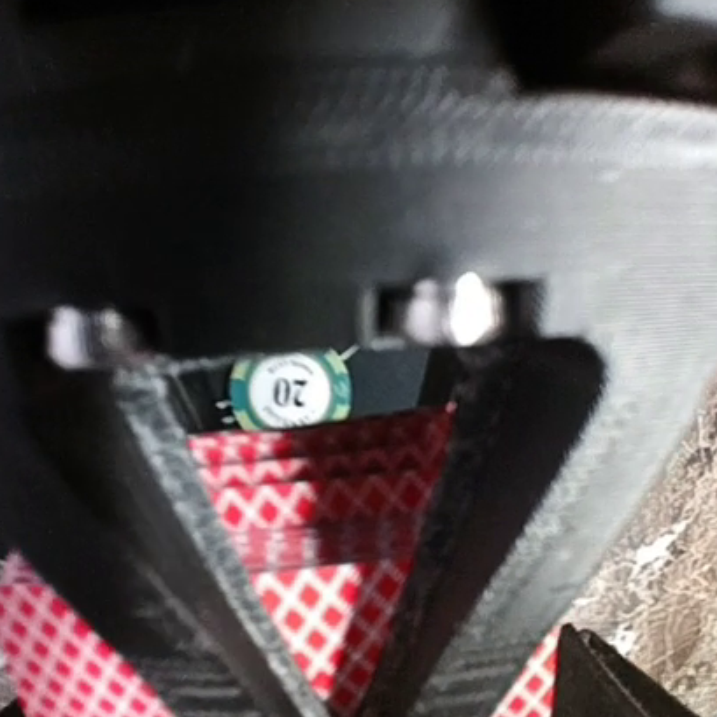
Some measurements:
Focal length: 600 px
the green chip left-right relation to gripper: left
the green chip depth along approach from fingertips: 0.11 metres
